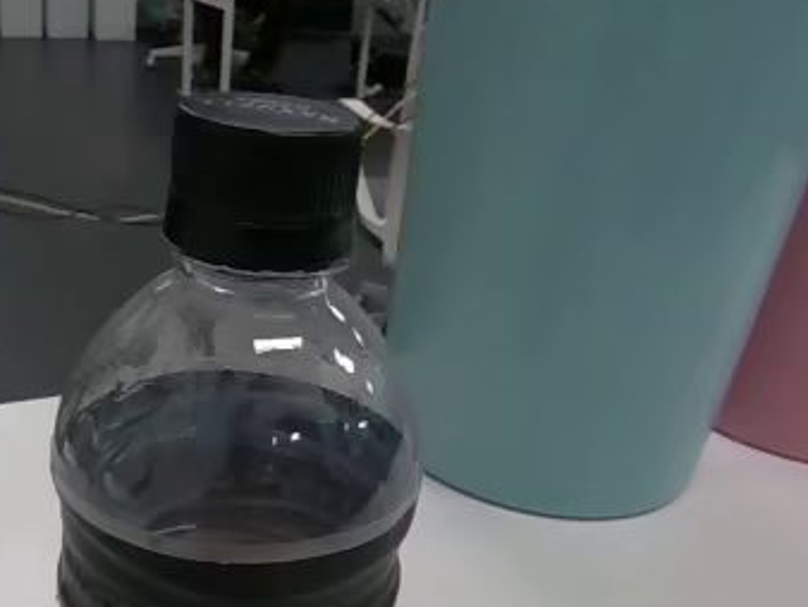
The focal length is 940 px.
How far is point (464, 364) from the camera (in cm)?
36.8
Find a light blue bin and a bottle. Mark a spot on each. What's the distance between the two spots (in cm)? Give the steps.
Light blue bin: pixel (610, 146), depth ≈ 30.5 cm
Bottle: pixel (237, 486), depth ≈ 14.8 cm
Difference in the image plane ≈ 15.2 cm
Depth difference = 30.5 - 14.8 = 15.7 cm
Distance = √(difference in the image plane² + depth difference²) = √(15.2² + 15.7²) = 21.9 cm
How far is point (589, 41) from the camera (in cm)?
29.2
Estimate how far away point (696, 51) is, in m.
0.286
